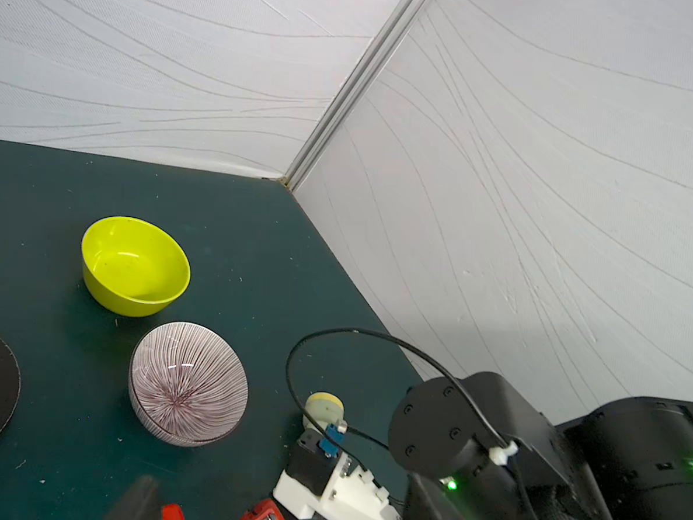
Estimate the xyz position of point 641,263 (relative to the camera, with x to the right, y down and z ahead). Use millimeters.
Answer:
(387, 8, 605)

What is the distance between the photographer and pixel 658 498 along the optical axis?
0.608 feet

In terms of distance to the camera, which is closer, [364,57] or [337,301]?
[337,301]

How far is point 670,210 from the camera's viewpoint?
58.8cm

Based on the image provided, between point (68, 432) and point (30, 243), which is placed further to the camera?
point (30, 243)

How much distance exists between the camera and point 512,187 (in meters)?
0.69

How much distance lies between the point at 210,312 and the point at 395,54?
1.911 ft

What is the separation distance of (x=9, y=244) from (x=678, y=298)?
798 millimetres

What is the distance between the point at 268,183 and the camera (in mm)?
798

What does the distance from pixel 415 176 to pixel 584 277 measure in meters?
0.30

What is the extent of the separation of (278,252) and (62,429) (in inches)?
16.49

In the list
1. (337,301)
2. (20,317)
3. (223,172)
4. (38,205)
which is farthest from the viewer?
(223,172)

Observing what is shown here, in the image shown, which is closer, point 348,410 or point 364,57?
point 348,410

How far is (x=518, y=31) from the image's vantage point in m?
0.67

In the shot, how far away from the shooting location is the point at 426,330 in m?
0.77

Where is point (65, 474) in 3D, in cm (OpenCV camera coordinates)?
(-21.6, 15.4, 26.3)

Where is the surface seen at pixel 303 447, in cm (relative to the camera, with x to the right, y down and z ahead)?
(-3.3, 12.8, 27.8)

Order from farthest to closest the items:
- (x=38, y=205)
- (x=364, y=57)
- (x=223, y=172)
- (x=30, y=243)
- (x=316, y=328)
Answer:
(x=364, y=57)
(x=223, y=172)
(x=316, y=328)
(x=38, y=205)
(x=30, y=243)

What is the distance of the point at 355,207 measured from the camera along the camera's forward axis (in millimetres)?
841

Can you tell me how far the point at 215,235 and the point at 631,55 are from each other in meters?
0.61

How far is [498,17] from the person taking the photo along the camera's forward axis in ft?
2.25

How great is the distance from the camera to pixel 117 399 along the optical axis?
0.32m

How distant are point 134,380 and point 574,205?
0.63m
